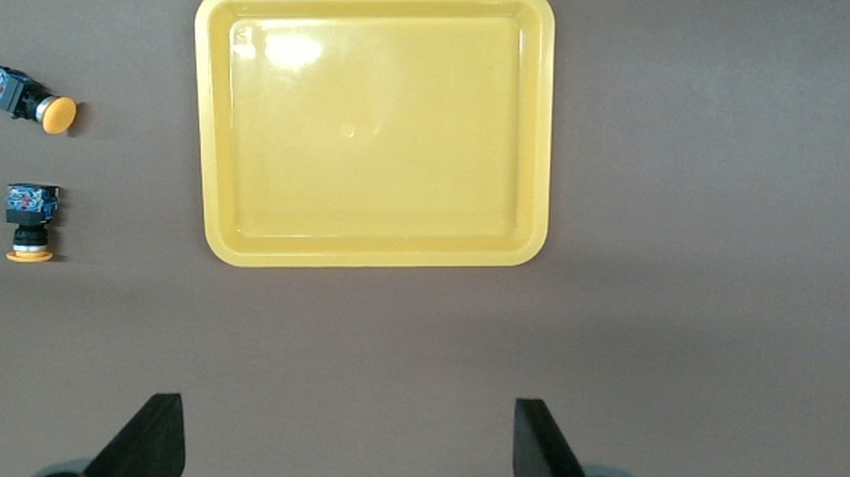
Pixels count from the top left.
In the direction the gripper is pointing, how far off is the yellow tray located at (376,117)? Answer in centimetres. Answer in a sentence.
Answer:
The yellow tray located at (376,117) lies ahead of the gripper tips, along the gripper axis, by 41 centimetres.
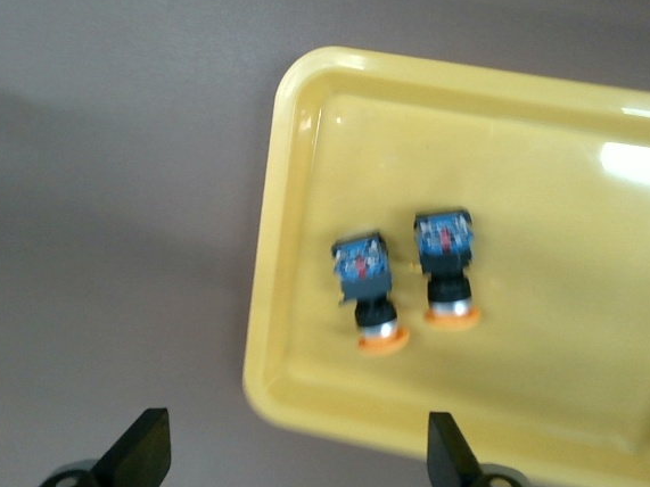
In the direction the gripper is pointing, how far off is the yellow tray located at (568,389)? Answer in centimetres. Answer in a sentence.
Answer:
The yellow tray located at (568,389) lies ahead of the gripper tips, along the gripper axis, by 15 centimetres.
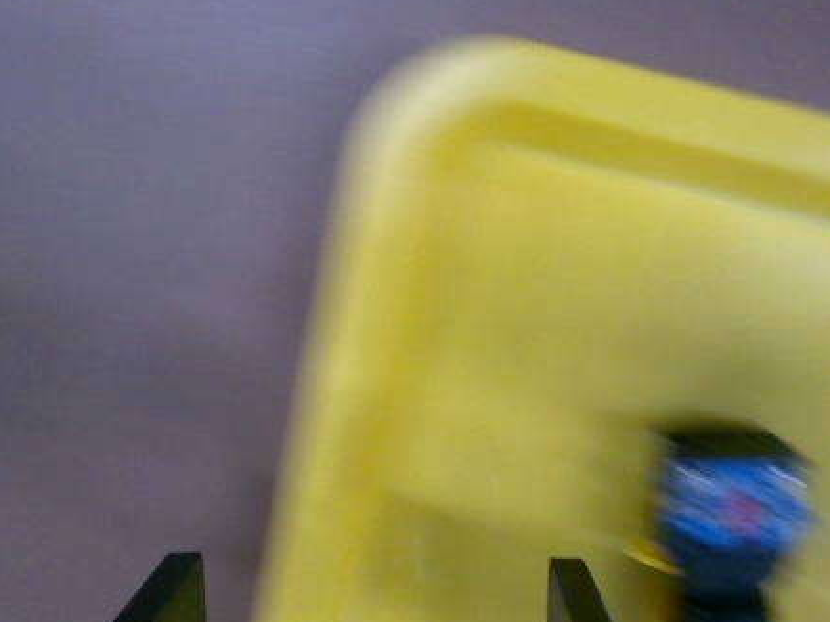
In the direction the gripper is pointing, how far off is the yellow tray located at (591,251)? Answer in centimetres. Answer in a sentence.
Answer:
The yellow tray located at (591,251) lies ahead of the gripper tips, along the gripper axis, by 6 centimetres.
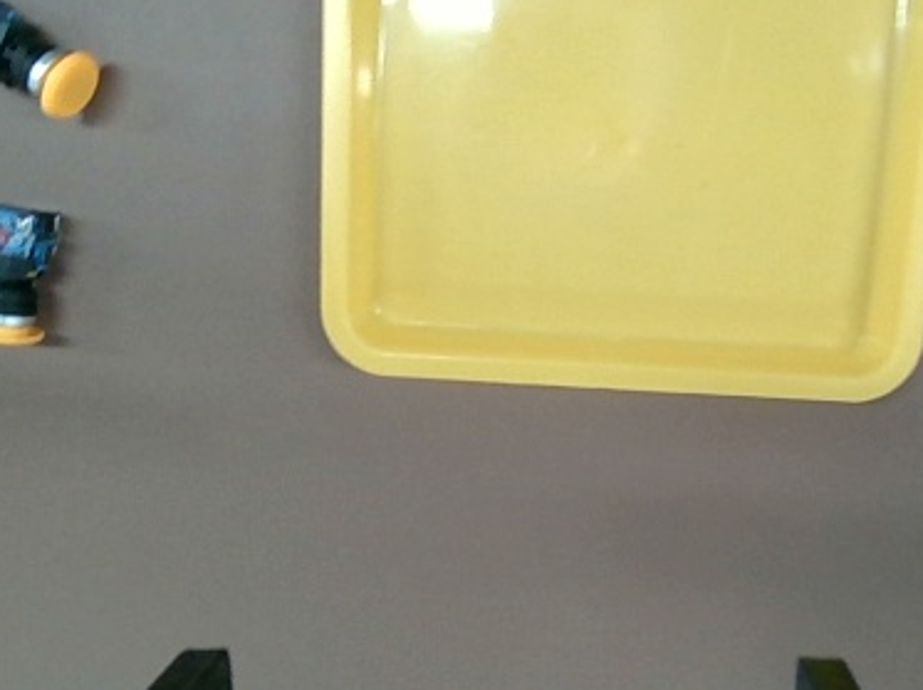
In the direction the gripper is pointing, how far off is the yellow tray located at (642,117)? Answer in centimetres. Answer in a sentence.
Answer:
The yellow tray located at (642,117) lies ahead of the gripper tips, along the gripper axis, by 39 centimetres.
